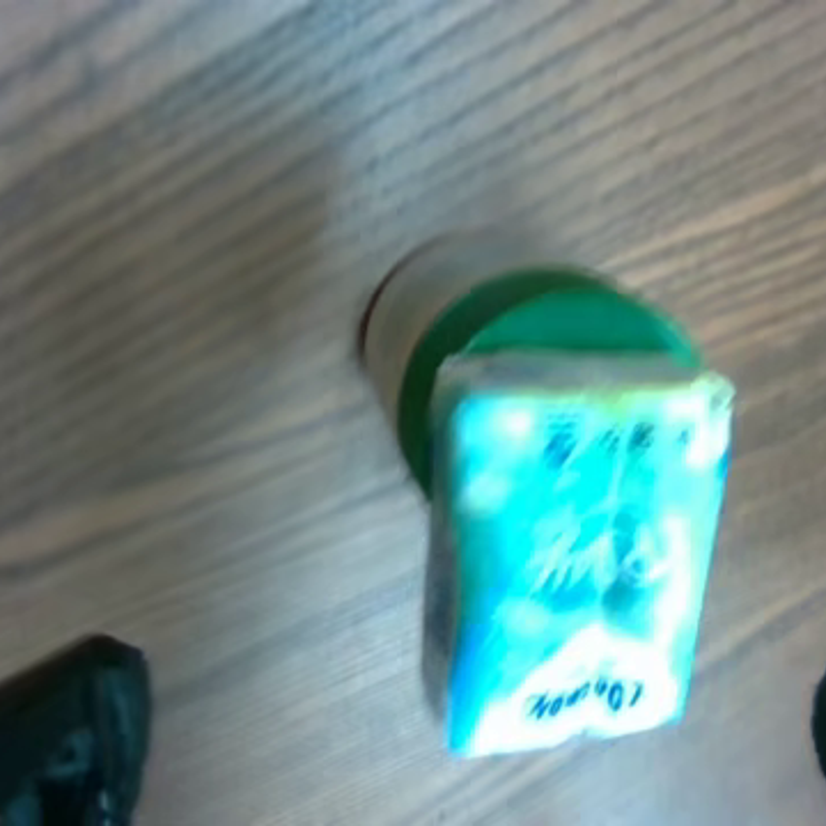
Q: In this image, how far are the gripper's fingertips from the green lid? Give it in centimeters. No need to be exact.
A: About 7 cm.
